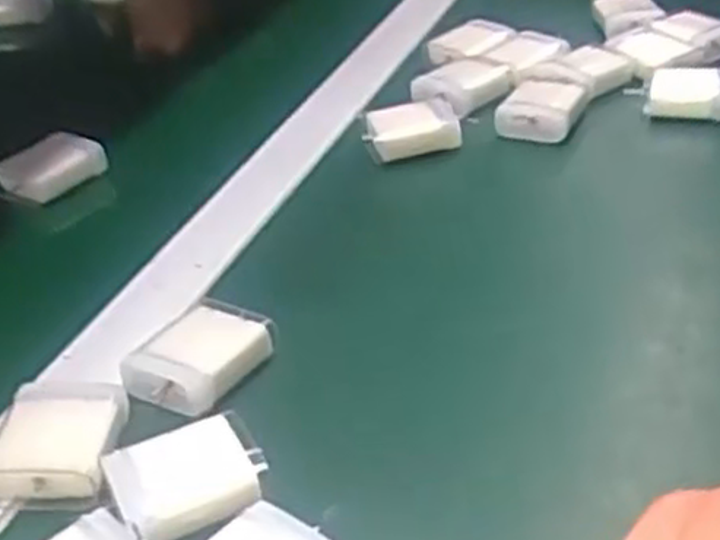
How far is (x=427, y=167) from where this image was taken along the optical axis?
1.926 ft

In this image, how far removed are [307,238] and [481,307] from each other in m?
0.102

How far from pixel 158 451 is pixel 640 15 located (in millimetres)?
460

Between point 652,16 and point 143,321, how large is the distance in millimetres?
393

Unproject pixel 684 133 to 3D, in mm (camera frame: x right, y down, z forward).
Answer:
(185, -78, 582)

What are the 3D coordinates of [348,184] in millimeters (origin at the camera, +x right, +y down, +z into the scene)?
(-6, -47, 573)

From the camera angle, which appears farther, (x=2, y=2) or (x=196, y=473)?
(x=2, y=2)

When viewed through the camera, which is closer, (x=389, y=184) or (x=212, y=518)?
(x=212, y=518)

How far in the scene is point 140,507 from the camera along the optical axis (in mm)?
360

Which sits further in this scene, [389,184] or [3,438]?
[389,184]

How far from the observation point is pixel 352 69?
71.3cm

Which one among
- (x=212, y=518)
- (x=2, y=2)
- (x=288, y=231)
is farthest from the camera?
(x=2, y=2)

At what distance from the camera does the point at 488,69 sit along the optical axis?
639 millimetres

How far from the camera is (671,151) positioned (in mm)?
579

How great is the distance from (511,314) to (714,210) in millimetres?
123

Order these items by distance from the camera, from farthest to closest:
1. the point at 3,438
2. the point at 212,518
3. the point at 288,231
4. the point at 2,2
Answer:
the point at 2,2, the point at 288,231, the point at 3,438, the point at 212,518

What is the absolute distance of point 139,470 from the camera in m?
0.373

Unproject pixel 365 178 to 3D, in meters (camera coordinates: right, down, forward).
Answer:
(0.003, -0.051, 0.580)

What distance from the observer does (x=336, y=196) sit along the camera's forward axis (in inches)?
22.32

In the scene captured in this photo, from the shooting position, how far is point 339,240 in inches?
21.95

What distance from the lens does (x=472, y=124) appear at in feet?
1.954

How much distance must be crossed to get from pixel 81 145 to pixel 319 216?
16.2 cm

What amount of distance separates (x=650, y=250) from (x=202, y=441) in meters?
0.274
